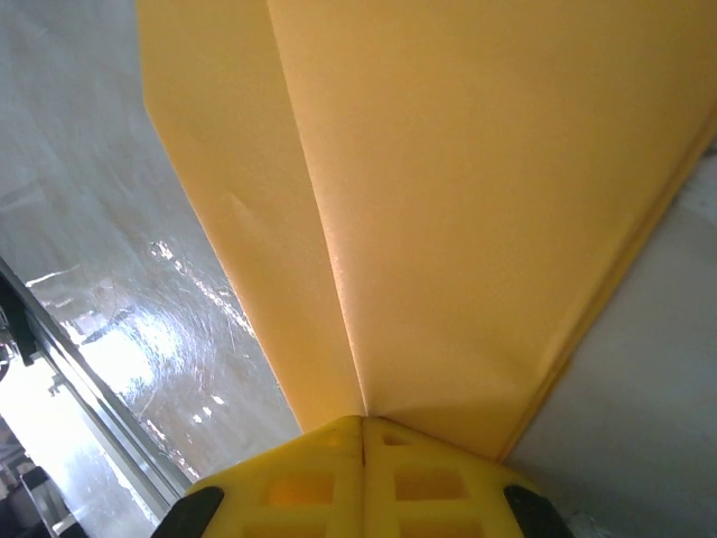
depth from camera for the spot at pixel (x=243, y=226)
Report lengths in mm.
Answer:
92
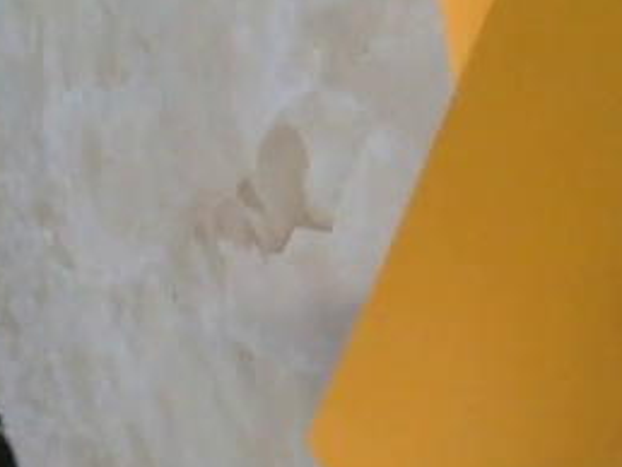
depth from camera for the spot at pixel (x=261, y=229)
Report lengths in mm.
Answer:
239
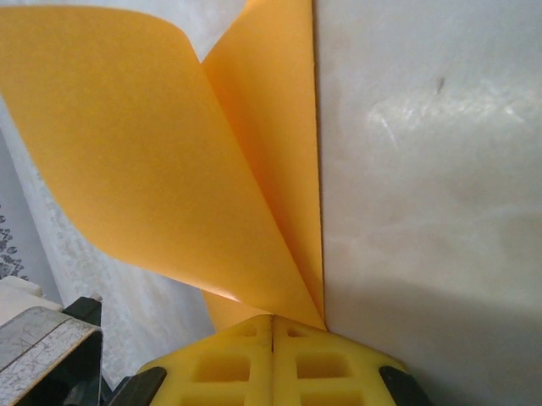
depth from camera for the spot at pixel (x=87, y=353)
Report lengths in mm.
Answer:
99
